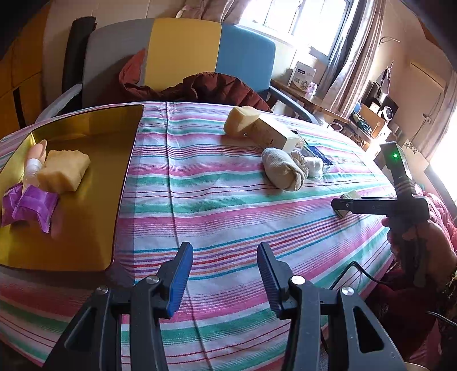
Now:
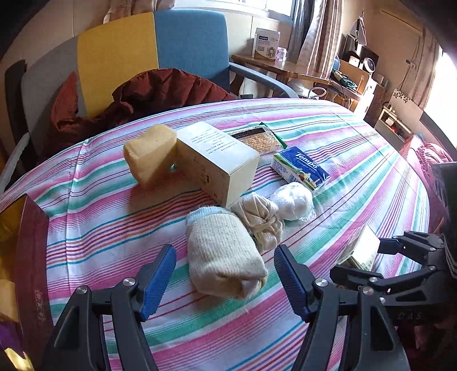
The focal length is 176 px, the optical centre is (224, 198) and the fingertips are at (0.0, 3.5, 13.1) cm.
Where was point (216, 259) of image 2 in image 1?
[286, 161]
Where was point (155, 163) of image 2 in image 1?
[247, 124]
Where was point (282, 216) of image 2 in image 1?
[308, 166]
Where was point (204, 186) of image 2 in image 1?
[267, 145]
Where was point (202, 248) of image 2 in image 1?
[278, 156]
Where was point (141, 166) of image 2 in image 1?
[243, 120]
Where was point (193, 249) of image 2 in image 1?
[272, 158]
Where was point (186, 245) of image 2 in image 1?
[261, 163]
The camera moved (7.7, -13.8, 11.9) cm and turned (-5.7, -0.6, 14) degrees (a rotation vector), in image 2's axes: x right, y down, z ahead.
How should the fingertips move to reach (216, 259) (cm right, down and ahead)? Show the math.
In image 1: (286, 161)
Lens distortion: too large to triangulate
Depth by eye ≈ 11.2 cm
Right of the camera = (x - centre x) × depth / focal length = (216 - 224) × 11.2 / 176 = -0.5 cm
Down from the camera = (y - centre y) × depth / focal length = (259 - 198) × 11.2 / 176 = 3.9 cm
From the fingertips = (right, down, depth) - fingertips = (-0.5, 3.9, 11.2) - (0.0, 3.5, 13.1) = (-0.5, 0.4, -1.9) cm
If I closed now, would that point be between the fingertips? yes
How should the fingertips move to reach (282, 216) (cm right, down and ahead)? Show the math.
In image 1: (308, 166)
Lens distortion: too large to triangulate
Depth by eye ≈ 15.8 cm
Right of the camera ≈ 5.4 cm
Down from the camera ≈ 1.6 cm
From the fingertips = (right, down, depth) - fingertips = (5.4, 1.6, 15.8) - (0.0, 3.5, 13.1) = (5.4, -1.9, 2.7) cm
If I closed now, would that point be between the fingertips? no
